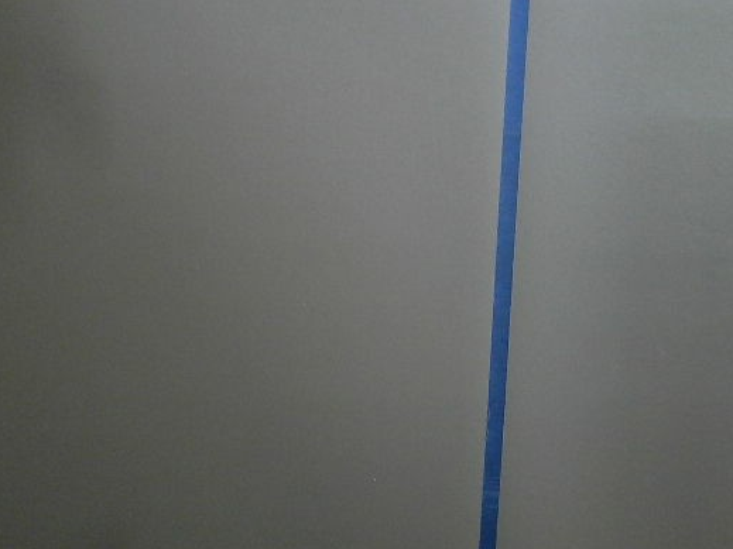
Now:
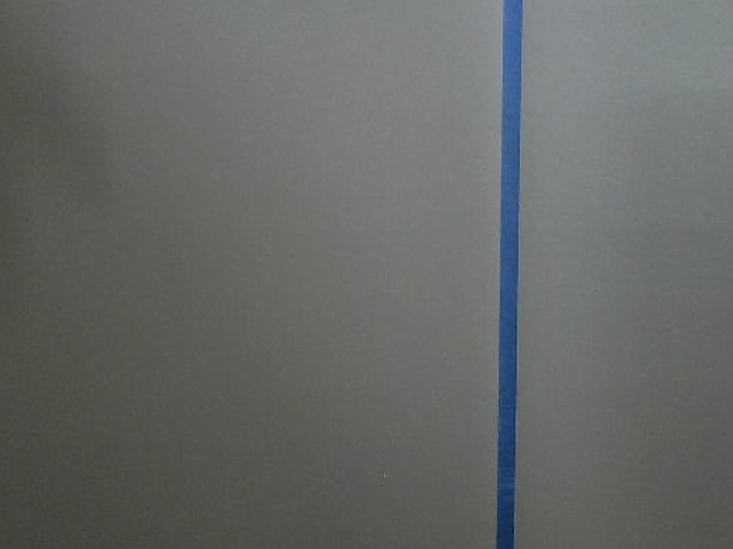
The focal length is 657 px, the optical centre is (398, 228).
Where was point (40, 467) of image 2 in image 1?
[42, 459]
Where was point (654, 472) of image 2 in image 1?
[635, 486]
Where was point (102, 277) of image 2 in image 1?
[106, 279]
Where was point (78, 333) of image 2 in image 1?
[82, 333]
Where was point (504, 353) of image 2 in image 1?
[495, 368]
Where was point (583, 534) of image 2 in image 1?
[564, 542]
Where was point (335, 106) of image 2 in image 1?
[339, 122]
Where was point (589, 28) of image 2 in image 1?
[593, 55]
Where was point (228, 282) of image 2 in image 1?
[229, 290]
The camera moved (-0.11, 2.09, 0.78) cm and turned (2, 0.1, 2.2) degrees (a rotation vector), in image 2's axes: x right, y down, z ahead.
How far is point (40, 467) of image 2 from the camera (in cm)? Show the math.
Same point in image 1: (42, 459)
Lens distortion: small
Without the rotation = (42, 459) rotated by (-2, -0.1, -2.2) degrees = (45, 499)
Parallax in y = 499 - 467 = 32 px
Pixels from centre = 499 - 228 = 271 px
Depth = (focal length * move down - pixels from centre * move ahead) / parallax = (657 * 2.09 - 271 * 0.78) / 32 = (1373.13 - 211.38) / 32 = 1161.75 / 32 = 36.3 cm
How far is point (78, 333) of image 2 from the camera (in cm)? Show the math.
Same point in image 1: (82, 333)
Lens distortion: small
Without the rotation = (82, 333) rotated by (-2, -0.1, -2.2) degrees = (83, 369)
Parallax in y = 369 - 333 = 36 px
Pixels from centre = 369 - 228 = 141 px
Depth = (focal length * move down - pixels from centre * move ahead) / parallax = (657 * 2.09 - 141 * 0.78) / 36 = (1373.13 - 109.98) / 36 = 1263.15 / 36 = 35.1 cm
